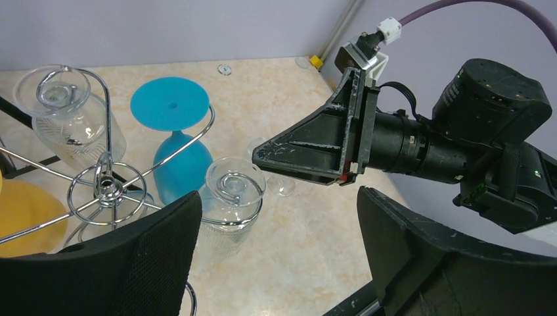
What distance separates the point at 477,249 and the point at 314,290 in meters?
0.575

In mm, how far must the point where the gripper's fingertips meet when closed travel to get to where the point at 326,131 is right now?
122

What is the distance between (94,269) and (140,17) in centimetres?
69.6

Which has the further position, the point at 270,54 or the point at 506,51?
the point at 270,54

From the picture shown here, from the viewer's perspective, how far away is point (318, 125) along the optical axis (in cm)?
25.7

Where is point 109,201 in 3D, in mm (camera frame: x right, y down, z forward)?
(-140, 35, 227)

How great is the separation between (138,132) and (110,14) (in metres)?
0.247

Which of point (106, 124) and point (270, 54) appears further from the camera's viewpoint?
point (270, 54)

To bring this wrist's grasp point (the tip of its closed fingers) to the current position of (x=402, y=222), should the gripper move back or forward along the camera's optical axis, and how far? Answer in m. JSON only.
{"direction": "back", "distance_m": 0.052}

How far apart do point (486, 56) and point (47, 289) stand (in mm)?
813

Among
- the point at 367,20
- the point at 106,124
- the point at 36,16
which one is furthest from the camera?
the point at 367,20

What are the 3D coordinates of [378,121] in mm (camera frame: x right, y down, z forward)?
(88, -34, 264)

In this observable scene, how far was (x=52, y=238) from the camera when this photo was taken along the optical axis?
0.307m

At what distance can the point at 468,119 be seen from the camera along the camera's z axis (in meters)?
0.227

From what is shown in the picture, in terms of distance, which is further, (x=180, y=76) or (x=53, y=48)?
(x=180, y=76)

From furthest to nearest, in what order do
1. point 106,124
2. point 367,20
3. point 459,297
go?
point 367,20 → point 106,124 → point 459,297

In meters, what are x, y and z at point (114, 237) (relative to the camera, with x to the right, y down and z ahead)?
(-0.051, 0.024, 0.085)

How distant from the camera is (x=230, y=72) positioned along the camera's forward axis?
81.9 cm

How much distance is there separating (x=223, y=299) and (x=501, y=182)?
0.466 m

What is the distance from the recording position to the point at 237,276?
54.3cm

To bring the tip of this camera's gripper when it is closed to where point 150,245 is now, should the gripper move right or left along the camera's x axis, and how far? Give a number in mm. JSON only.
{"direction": "left", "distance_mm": 41}

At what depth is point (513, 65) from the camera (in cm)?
60.0

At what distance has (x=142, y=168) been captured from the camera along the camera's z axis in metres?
0.578

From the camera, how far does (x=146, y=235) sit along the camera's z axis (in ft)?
0.283

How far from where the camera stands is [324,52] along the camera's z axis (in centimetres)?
100.2

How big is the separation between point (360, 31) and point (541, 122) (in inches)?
30.24

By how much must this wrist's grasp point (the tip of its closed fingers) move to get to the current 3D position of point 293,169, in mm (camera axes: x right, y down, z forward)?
(9, -9, 108)
